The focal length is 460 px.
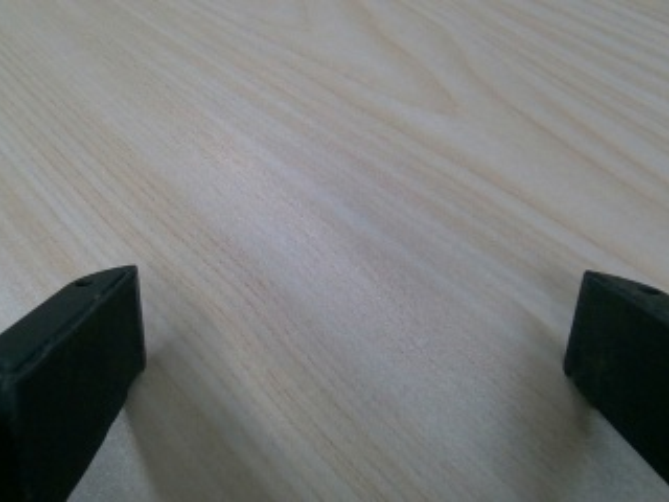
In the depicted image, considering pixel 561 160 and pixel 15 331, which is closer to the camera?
pixel 15 331

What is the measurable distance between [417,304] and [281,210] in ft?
0.134

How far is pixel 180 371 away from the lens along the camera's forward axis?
9.6cm

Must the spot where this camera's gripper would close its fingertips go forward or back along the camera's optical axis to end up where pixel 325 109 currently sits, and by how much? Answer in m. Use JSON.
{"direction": "forward", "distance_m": 0.019}

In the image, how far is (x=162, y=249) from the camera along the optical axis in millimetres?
109

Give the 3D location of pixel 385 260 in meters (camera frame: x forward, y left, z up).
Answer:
(0.111, -0.012, -0.002)

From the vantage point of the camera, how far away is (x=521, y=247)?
114 millimetres

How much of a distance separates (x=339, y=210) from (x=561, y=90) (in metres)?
0.080

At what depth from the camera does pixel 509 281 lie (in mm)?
110

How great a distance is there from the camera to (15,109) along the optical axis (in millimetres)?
127

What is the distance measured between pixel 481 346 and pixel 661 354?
3.9 cm

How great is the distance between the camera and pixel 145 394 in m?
0.093

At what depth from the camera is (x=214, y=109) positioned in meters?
0.130

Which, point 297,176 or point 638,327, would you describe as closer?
point 638,327

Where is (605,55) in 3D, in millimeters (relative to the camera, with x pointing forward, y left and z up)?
(148, -86, 62)

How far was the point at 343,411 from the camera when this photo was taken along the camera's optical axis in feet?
0.309

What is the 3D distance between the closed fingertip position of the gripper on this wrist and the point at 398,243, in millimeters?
16

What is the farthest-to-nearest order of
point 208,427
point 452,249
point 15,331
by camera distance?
point 452,249 > point 208,427 > point 15,331

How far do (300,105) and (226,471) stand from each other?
9.7cm

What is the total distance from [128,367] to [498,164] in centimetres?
10.4

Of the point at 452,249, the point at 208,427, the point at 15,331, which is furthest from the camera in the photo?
the point at 452,249

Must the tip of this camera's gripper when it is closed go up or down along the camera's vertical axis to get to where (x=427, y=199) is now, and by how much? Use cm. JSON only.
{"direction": "up", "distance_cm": 2.0}

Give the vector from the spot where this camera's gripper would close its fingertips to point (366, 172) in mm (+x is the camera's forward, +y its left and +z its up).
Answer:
(10, -6, 27)

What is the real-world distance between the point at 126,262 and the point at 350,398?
0.061 m

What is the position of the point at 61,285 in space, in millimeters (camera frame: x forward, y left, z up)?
(103, 64, -8)

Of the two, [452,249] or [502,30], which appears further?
[502,30]

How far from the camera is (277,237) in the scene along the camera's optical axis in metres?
0.112
